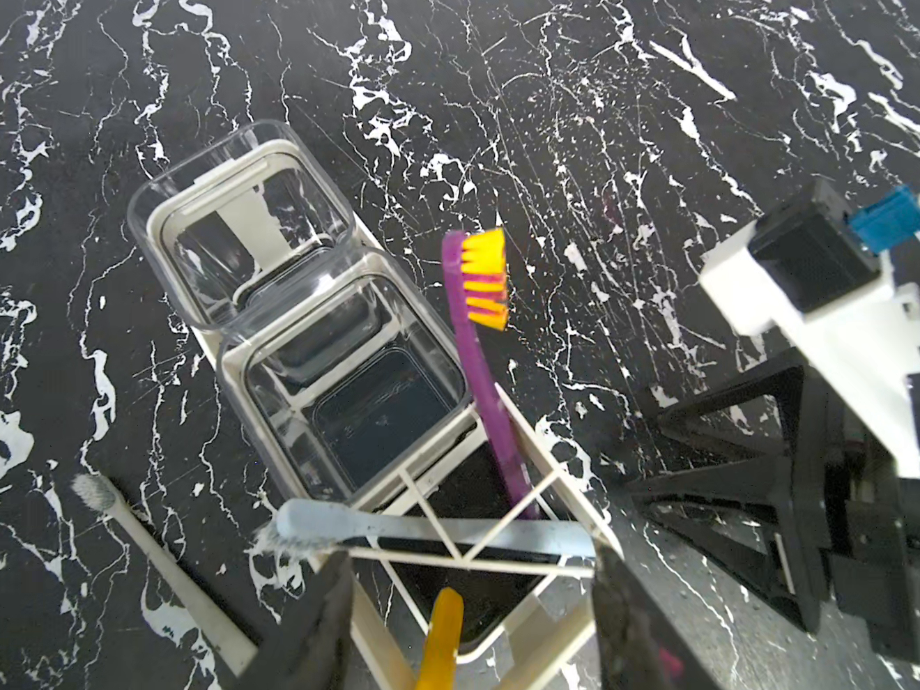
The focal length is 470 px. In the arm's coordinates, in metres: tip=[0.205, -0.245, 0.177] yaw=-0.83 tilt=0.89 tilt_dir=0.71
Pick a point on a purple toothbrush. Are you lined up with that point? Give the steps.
Purple toothbrush: pixel (474, 351)
Spot straight below the gripper: (467, 561)
Offset right in the image ≈ 0.001 m
Offset up in the image ≈ 0.051 m
Image right, in the arm's axes = (cos(yaw), sin(yaw)) = (cos(-0.83), sin(-0.83)) = (0.675, -0.738)
Image up, in the arm's axes = (-sin(yaw), cos(yaw)) = (0.738, 0.675)
Move = offset right × image right + offset up × image up = 0.001 × (0.675, -0.738) + 0.051 × (0.738, 0.675) = (0.038, 0.034) m
Target = tip + move = (0.205, -0.245) + (0.038, 0.034) = (0.243, -0.211) m
Distance to move = √(0.038² + 0.034²) = 0.051 m
Lined up (within 0.02 m)? 0.051 ≥ 0.02, so no
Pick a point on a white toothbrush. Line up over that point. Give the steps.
White toothbrush: pixel (161, 561)
Spot straight below the gripper: (467, 561)
Offset right in the image ≈ -0.152 m
Offset up in the image ≈ -0.005 m
Image right, in the arm's axes = (cos(yaw), sin(yaw)) = (cos(-0.83), sin(-0.83)) = (0.675, -0.738)
Image up, in the arm's axes = (-sin(yaw), cos(yaw)) = (0.738, 0.675)
Move = offset right × image right + offset up × image up = -0.152 × (0.675, -0.738) + (-0.005) × (0.738, 0.675) = (-0.106, 0.109) m
Target = tip + move = (0.205, -0.245) + (-0.106, 0.109) = (0.099, -0.136) m
Distance to move = √((-0.106)² + 0.109²) = 0.152 m
Lined up before the move (within 0.02 m)? 0.152 ≥ 0.02, so no
